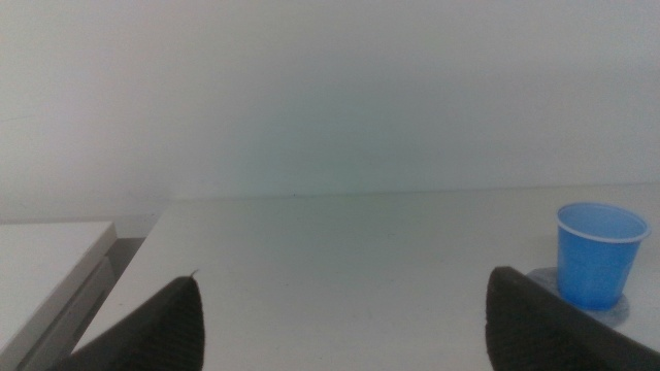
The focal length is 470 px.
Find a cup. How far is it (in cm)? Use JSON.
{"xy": [598, 254], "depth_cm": 38.6}
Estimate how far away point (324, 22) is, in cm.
57.1
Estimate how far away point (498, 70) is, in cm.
60.3
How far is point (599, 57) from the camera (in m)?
0.600
